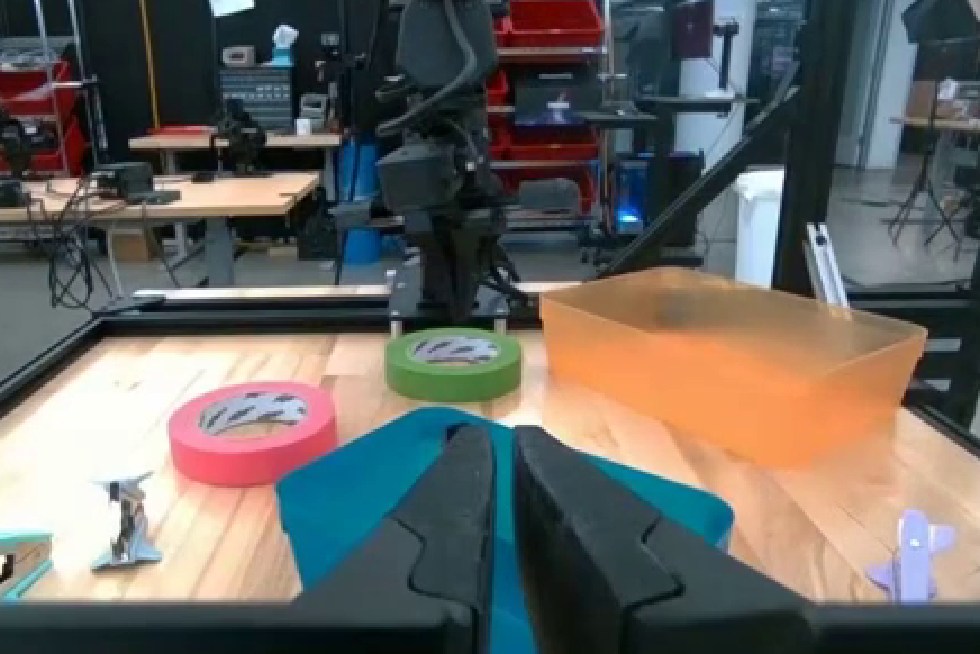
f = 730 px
### how much further does the gripper need to advance to be level with the pink tape at [221, 461]
Roughly is fine.
317mm.

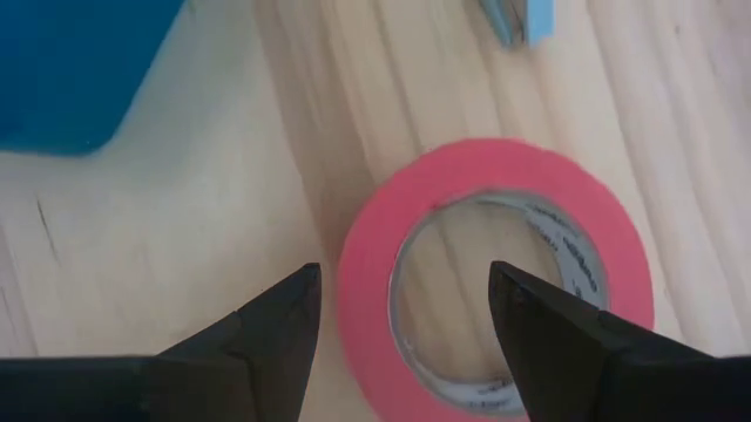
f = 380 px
### how much further does the gripper need to advance to be level with the pink tape roll at [473, 168]
Roughly is fine.
37mm.

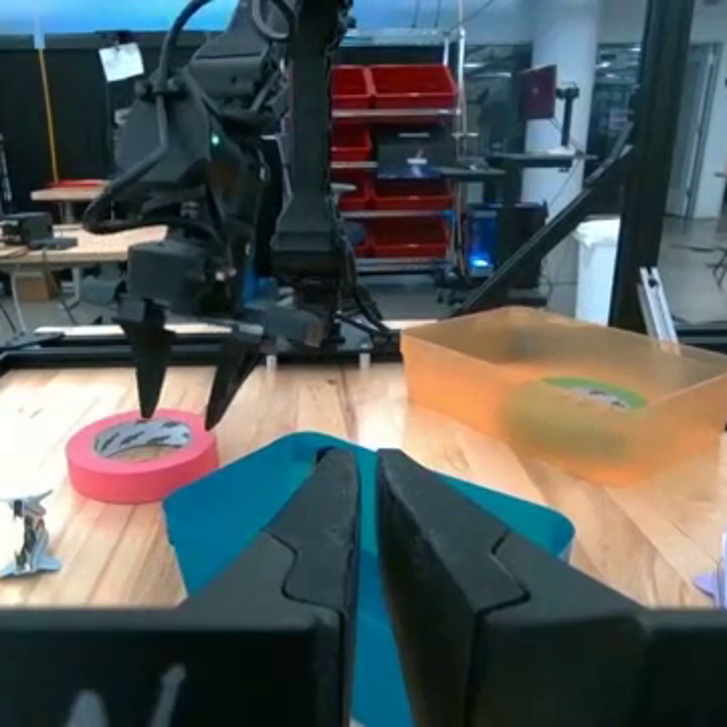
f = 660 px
### how much further does the gripper need to advance to be level with the pink tape at [114, 481]
Roughly is fine.
317mm.

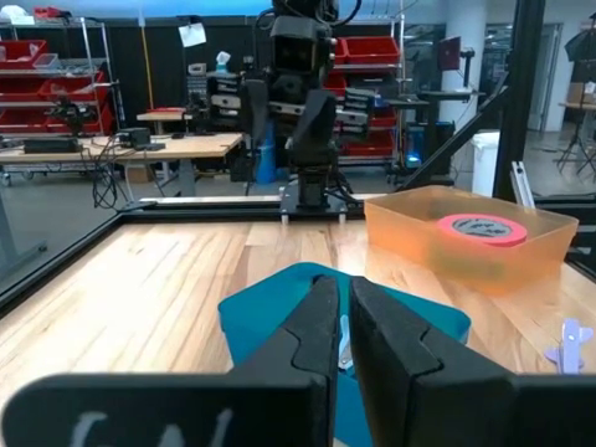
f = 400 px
### how much further does the gripper need to advance to be level with the teal bin at [253, 311]
Roughly is fine.
228mm.

